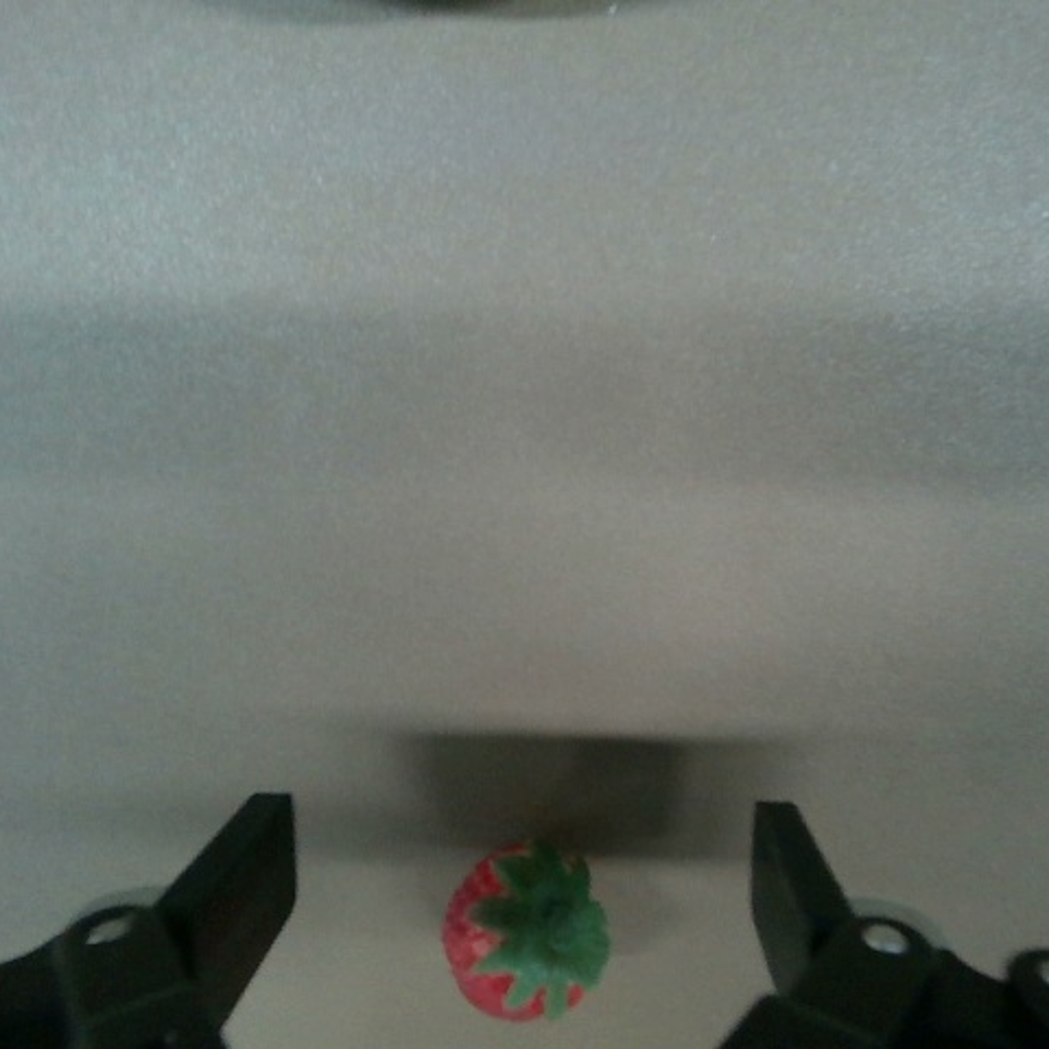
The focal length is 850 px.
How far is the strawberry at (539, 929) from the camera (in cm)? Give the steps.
Actual span ~ 3.0 cm
Opposite edges: (449, 959), (601, 909)
Span in pixels = sqrt((601 - 449)**2 + (959 - 909)**2) = 160 px
Distance from the camera = focal length * actual span / span in pixels = 850 * 3.0 / 160 = 15.9 cm
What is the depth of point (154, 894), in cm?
18.6
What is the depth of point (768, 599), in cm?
15.6
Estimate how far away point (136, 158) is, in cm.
14.5
